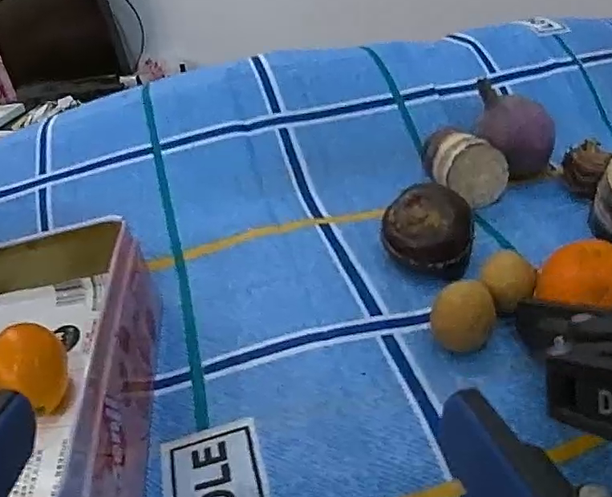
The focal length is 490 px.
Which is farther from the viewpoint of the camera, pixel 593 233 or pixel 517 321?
pixel 593 233

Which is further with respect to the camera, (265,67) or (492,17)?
(492,17)

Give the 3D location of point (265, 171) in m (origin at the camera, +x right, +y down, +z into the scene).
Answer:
(-0.024, -0.046, 0.289)

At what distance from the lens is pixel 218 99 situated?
0.995 feet

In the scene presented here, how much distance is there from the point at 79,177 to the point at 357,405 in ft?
0.725

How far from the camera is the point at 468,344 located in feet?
0.580

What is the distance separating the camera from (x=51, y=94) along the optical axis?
1.759 metres

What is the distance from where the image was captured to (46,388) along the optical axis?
0.173 meters

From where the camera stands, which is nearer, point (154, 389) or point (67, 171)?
point (154, 389)

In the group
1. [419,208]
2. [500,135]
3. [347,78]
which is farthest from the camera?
[347,78]

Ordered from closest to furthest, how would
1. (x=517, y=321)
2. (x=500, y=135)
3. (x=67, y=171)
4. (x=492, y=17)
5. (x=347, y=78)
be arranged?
1. (x=517, y=321)
2. (x=500, y=135)
3. (x=67, y=171)
4. (x=347, y=78)
5. (x=492, y=17)

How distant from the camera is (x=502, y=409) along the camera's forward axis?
159mm

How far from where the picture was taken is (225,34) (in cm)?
145.8

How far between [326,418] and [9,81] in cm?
237.3

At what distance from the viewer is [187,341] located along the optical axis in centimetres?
21.2

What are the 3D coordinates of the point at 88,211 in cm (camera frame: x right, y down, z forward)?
(-13.0, -2.3, 27.4)

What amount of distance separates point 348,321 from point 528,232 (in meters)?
0.108

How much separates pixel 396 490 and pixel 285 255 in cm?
13.5

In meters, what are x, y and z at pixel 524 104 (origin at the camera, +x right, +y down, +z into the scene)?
(0.130, -0.083, 0.258)

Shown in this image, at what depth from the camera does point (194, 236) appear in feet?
0.867

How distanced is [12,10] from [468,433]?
2.146 meters

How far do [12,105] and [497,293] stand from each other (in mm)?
2296

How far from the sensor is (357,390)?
173 millimetres
